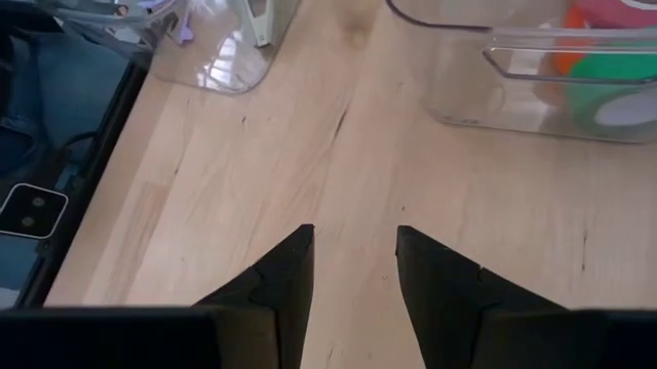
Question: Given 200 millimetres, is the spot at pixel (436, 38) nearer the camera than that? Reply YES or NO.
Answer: YES

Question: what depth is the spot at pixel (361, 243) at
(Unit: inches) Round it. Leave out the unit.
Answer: 9

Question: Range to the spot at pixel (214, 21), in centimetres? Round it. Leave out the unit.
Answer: 34

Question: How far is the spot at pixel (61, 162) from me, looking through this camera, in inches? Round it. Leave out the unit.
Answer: 12

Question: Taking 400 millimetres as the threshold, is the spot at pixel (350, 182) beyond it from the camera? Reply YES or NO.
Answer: NO

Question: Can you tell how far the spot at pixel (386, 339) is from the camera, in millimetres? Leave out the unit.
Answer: 202

